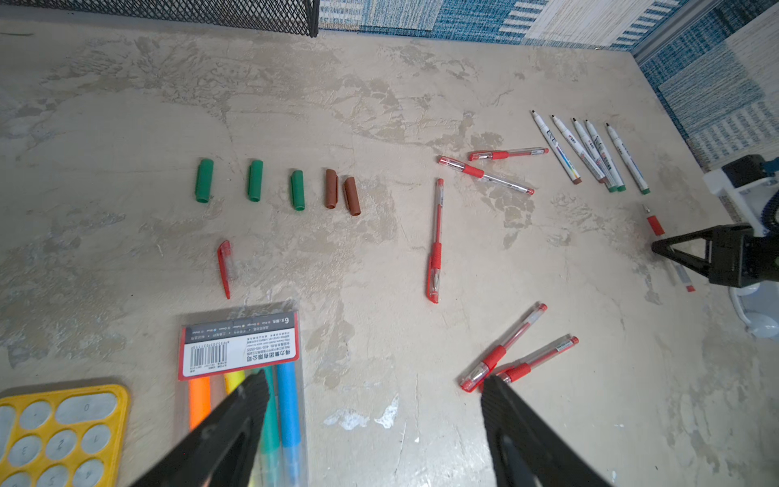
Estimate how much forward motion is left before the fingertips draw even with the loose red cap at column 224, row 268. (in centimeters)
15.2 cm
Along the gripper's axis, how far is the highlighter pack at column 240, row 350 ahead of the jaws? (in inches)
3.9 in
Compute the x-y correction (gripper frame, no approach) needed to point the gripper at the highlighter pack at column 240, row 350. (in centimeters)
Left 11.3 cm / down 9.3 cm
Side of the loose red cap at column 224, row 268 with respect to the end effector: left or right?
Left
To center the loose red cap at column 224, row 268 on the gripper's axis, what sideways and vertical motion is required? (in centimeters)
Left 14.2 cm / down 5.2 cm
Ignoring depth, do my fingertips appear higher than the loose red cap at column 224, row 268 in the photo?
No
